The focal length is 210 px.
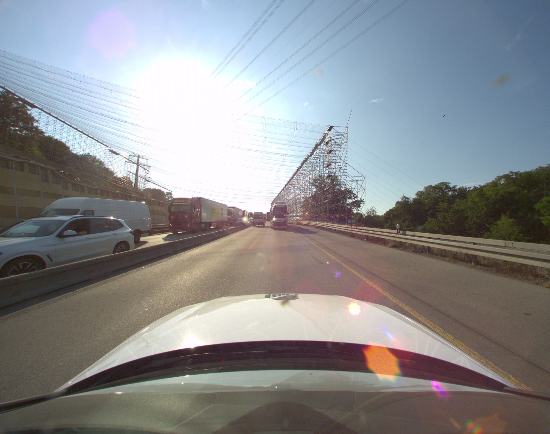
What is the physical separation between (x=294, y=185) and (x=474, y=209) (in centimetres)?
6969

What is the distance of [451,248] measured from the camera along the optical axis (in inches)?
286

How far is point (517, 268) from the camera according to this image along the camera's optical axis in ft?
19.3

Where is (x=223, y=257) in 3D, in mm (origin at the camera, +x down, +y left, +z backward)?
(1661, 2217, -8249)

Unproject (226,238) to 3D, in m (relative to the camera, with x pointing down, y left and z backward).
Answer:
(1.79, 4.19, -16.52)

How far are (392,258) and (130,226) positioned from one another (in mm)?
10300

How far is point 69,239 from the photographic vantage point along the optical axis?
5603 millimetres

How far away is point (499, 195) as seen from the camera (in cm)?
6937

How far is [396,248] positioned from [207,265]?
890 cm

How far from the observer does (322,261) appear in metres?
7.31

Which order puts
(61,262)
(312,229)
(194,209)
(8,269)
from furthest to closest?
1. (312,229)
2. (194,209)
3. (61,262)
4. (8,269)

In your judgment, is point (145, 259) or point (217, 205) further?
point (217, 205)

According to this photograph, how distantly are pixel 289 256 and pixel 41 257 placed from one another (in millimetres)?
6967

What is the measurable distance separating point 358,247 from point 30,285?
1121cm

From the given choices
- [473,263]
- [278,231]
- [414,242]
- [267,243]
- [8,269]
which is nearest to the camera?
[8,269]

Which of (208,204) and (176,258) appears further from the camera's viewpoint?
(208,204)

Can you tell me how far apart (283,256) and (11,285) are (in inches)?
274

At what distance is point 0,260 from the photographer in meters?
4.24

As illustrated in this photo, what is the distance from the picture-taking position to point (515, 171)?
247 ft

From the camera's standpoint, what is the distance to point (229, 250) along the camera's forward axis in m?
10.1

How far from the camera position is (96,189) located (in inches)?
2514

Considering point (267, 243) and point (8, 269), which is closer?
point (8, 269)

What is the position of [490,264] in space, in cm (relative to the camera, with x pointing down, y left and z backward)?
(141, -614, -598)
